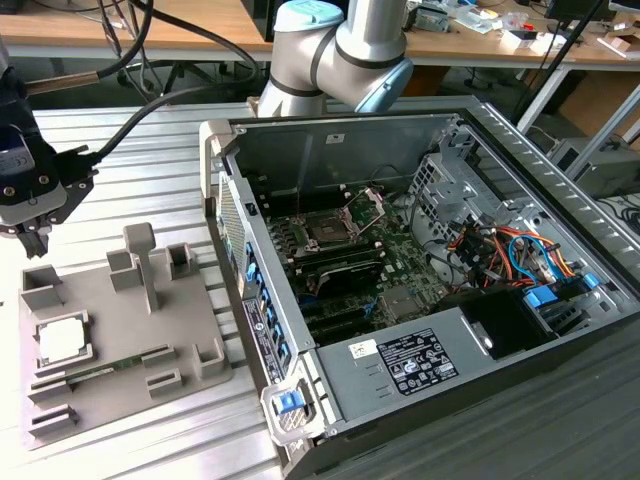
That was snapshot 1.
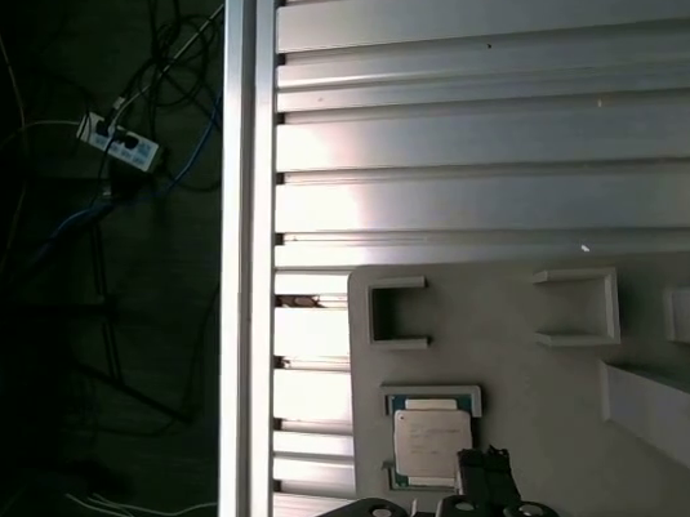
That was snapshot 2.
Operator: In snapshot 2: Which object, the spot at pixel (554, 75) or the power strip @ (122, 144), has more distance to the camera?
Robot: The power strip @ (122, 144)
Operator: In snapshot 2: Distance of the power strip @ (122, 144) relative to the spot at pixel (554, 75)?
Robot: 1124 millimetres
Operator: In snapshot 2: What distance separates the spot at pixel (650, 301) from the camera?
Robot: 284 millimetres
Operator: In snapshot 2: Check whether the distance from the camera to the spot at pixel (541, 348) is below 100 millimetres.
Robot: No
